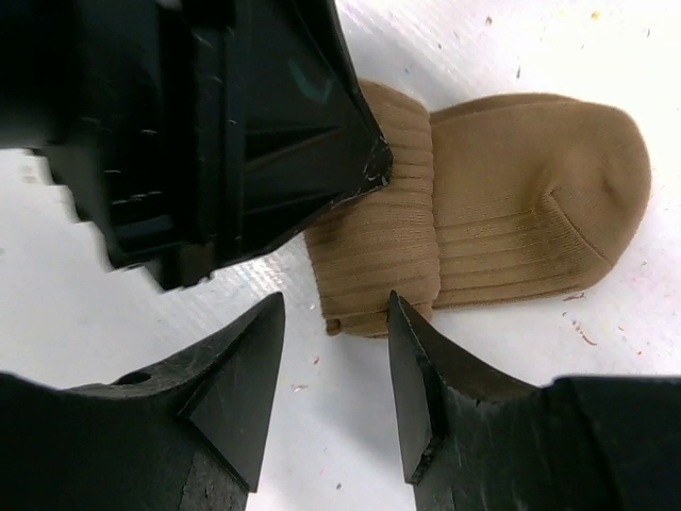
Input: Who's closer to the camera, the surface at 436,384 or the surface at 447,108?
Output: Should be the surface at 436,384.
Input: Say whether the surface at 99,130 sits closer to the lens than the surface at 322,393 does.
Output: Yes
Input: What distance is the surface at 410,40 from the camera at (metres)? No need to be exact.
Output: Estimated at 0.18 m.
Input: Measure the surface at 410,40 to the surface at 344,397, straight line. (in metres) No need to be exact.
Output: The distance is about 0.16 m.
Input: Estimate how far from the lens the surface at 641,278 is. (in metres) No need to be exact.
Output: About 0.17 m.
